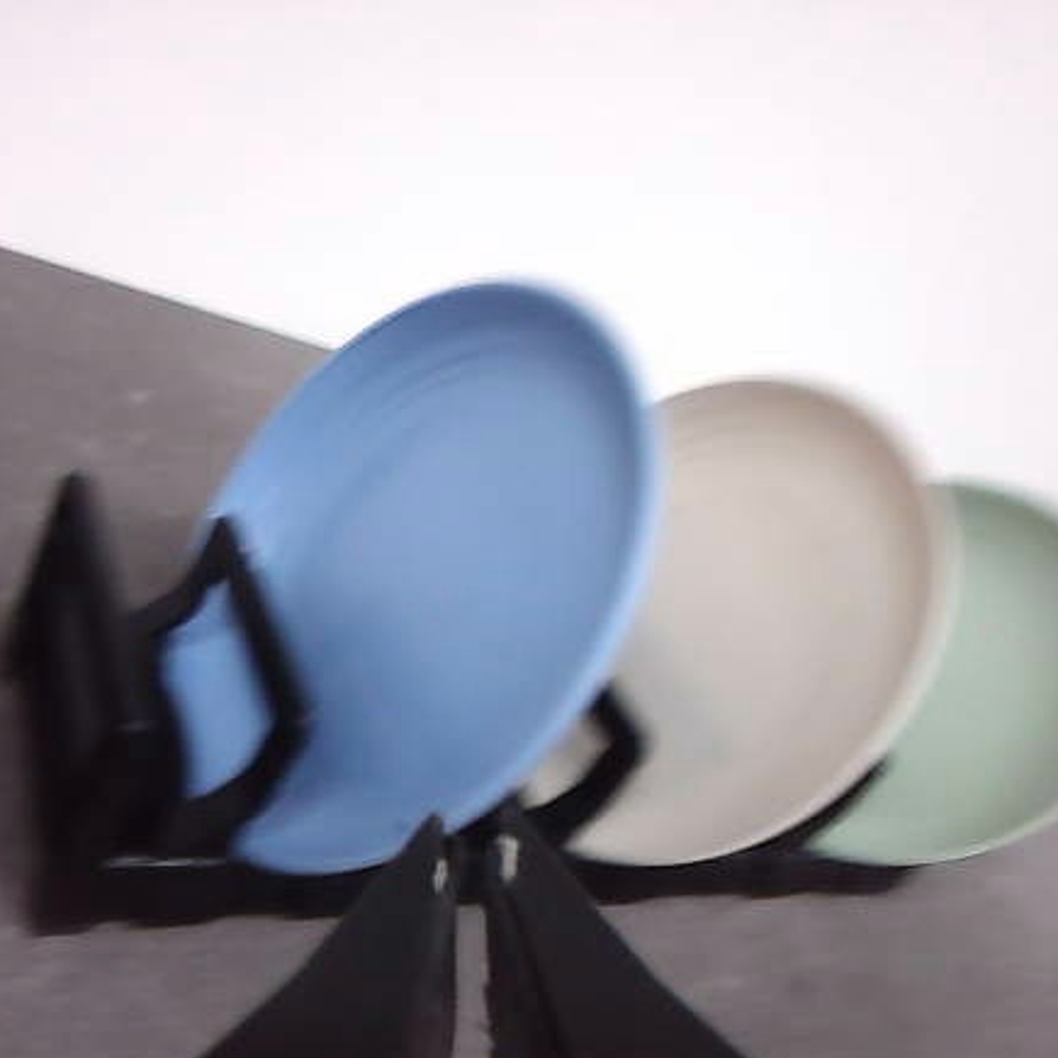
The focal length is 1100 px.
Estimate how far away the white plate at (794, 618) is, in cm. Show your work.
Real size ≈ 18.3 cm
Opposite edges: (734, 849), (828, 392)
Apparent size = √((828 - 734)² + (849 - 392)²) = 467 px
Distance = focal length × real size / apparent size = 1100 × 18.3 / 467 = 43.1 cm
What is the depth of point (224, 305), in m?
0.745
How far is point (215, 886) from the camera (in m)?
0.332
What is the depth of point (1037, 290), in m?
0.940
